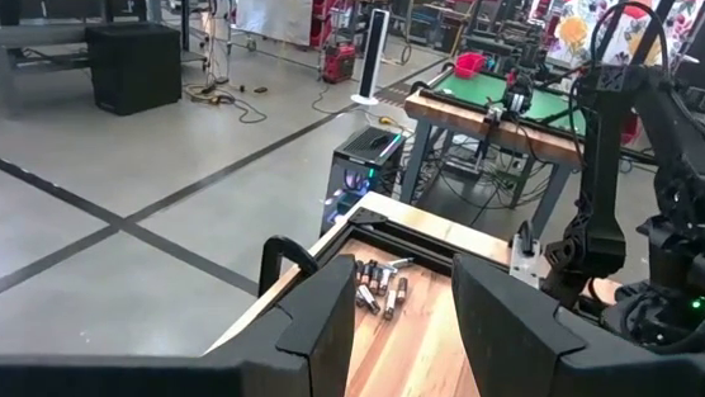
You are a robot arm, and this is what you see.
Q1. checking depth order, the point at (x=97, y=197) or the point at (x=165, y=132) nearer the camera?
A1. point at (x=97, y=197)

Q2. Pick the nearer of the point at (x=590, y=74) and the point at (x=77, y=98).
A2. point at (x=590, y=74)

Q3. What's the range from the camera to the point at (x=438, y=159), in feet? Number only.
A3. 8.7

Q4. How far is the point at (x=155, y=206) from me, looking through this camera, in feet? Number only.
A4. 7.2

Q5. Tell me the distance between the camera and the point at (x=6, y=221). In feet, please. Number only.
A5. 6.3

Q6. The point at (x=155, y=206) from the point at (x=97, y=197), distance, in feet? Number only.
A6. 1.0

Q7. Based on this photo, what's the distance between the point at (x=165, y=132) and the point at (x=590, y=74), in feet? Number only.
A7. 9.6

